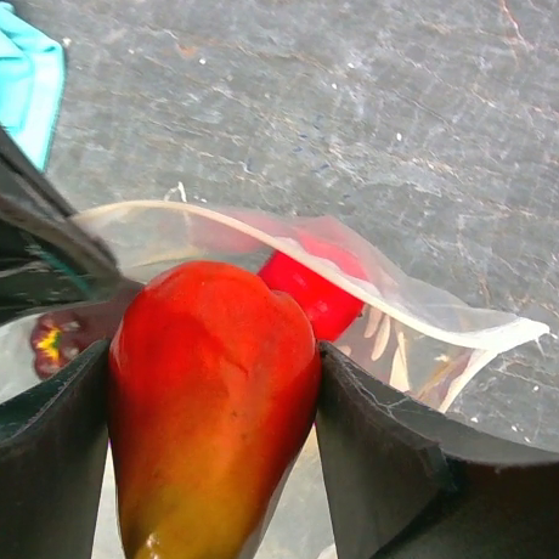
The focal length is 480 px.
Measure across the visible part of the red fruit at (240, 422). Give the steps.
True span ≈ 5.0 cm
Endpoints: (109, 422), (311, 422)
Span in pixels = 311 - 109 = 202 px
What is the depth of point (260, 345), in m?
0.112
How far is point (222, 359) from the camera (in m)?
0.108
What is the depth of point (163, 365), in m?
0.109
